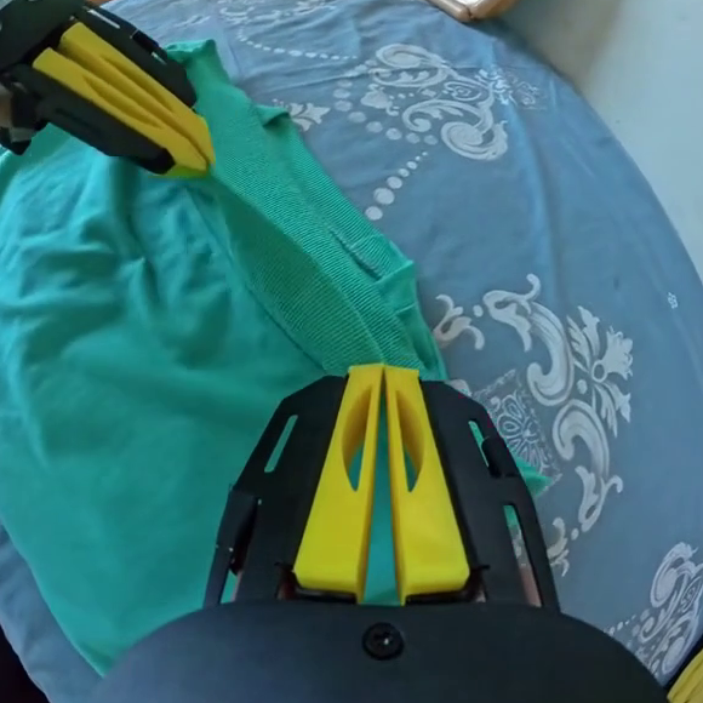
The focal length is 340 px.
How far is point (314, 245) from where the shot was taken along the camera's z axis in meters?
0.254

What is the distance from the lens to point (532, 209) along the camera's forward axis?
0.330 meters

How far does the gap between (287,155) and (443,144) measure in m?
0.173

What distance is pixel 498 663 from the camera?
0.114 feet

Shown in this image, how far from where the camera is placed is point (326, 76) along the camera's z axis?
343mm

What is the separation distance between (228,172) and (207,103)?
11.8cm

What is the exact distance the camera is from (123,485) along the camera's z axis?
0.189 m

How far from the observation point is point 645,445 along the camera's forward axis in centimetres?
28.2

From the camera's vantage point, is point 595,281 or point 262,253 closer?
point 262,253

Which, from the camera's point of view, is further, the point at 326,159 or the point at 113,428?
the point at 326,159

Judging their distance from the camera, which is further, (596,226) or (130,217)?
(596,226)

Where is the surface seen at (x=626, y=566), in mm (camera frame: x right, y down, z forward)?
(300, 235, 246)

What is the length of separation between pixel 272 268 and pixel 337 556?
0.211m

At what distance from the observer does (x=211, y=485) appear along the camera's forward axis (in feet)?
0.666

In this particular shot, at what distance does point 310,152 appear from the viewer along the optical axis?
308mm

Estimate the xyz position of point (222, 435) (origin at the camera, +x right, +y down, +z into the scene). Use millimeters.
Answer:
(-87, 55, 215)

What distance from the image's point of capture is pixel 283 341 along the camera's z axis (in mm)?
240

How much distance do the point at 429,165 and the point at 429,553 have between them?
1.189 feet

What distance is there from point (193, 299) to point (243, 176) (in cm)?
11.2

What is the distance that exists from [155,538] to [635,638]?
0.533 m

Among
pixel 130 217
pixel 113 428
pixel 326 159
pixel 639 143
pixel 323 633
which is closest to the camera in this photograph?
pixel 323 633

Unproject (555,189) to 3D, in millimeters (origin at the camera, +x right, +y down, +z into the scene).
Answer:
(245, -204, 344)

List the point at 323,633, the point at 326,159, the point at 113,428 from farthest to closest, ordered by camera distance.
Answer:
the point at 326,159 > the point at 113,428 > the point at 323,633
